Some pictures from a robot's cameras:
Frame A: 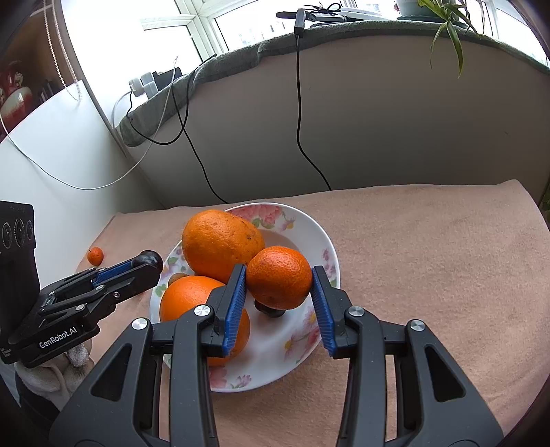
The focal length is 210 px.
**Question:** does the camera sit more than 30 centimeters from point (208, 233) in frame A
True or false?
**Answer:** false

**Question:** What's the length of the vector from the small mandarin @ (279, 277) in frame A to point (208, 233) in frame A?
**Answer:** 7.5 centimeters

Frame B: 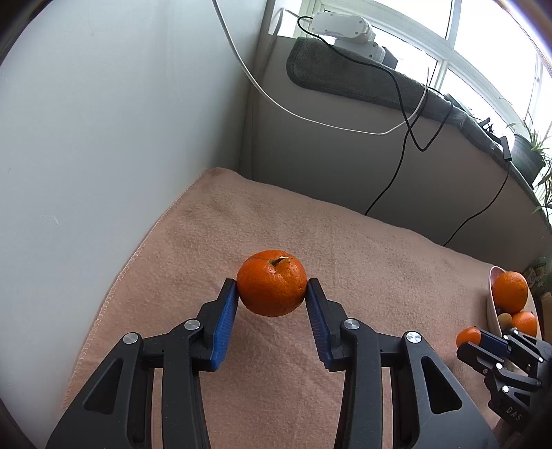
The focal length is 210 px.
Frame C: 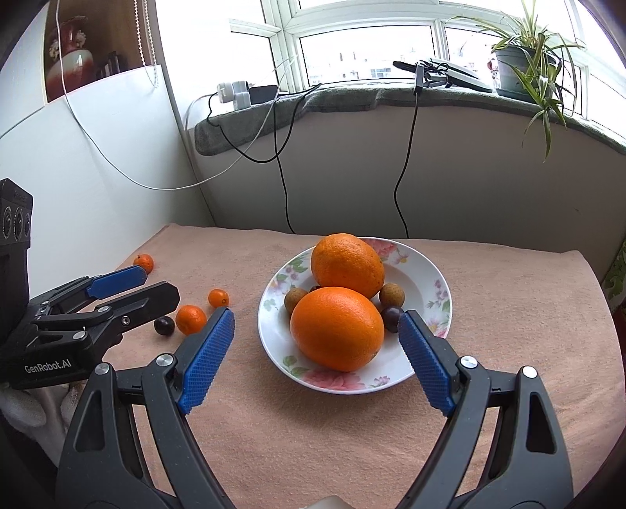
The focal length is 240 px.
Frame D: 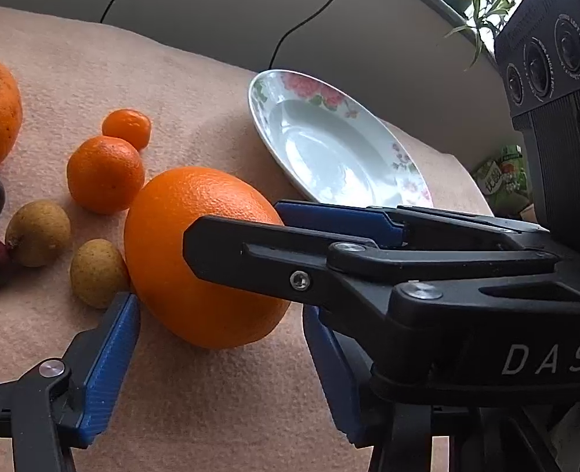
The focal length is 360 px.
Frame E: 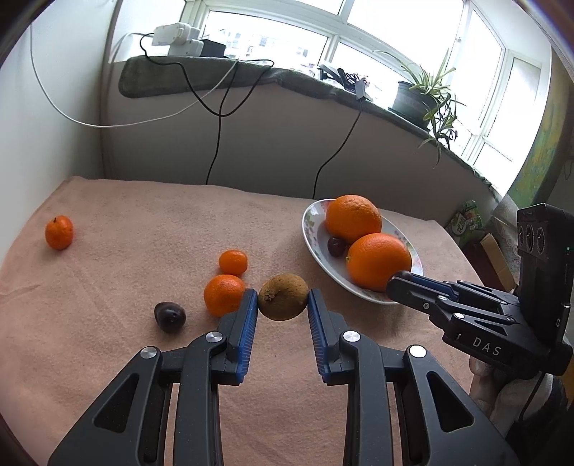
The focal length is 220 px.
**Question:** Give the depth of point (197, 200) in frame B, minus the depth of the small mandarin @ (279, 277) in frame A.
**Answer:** 10.0 centimeters

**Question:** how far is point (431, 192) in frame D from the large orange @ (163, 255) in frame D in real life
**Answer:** 35.5 centimeters

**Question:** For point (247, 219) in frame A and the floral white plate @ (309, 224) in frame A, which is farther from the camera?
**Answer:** point (247, 219) in frame A

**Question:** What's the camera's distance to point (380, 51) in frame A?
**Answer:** 20.4 centimeters

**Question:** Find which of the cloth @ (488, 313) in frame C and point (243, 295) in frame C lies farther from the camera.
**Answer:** point (243, 295) in frame C

